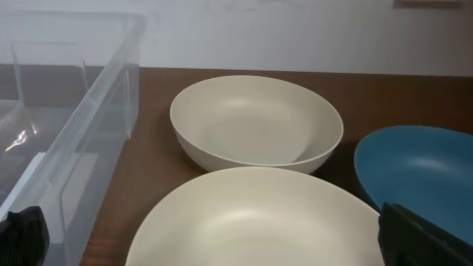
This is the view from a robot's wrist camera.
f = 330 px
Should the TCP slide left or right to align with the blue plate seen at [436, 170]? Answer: Right.
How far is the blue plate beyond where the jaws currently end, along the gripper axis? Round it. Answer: Around 24cm.
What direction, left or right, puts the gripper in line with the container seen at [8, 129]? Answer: Left.
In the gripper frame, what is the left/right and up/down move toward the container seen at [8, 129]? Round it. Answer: Left: 26cm / down: 14cm.
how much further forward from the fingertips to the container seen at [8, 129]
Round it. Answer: Around 30cm.
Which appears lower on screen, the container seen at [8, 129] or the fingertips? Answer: The fingertips.
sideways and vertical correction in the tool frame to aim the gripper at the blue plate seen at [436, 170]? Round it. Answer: Right: 26cm / down: 15cm.
